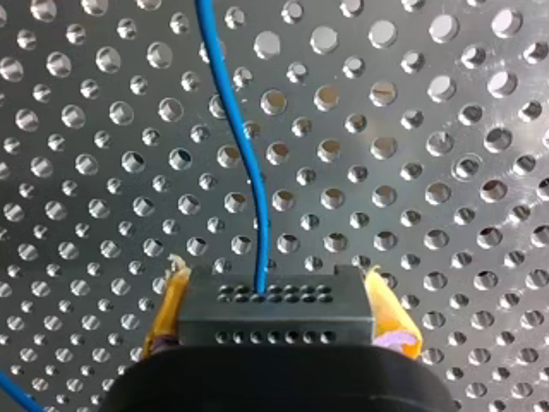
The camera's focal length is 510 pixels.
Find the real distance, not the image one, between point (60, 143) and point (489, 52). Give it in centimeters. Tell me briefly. It comes to 16.7 cm.
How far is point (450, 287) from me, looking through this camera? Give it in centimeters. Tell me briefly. Around 21.9 cm.
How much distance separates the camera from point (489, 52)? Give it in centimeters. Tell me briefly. Its depth is about 17.9 cm.
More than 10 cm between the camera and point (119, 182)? yes
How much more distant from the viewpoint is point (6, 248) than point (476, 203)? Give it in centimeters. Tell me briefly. 3.4 cm, approximately.
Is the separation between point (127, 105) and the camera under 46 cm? yes
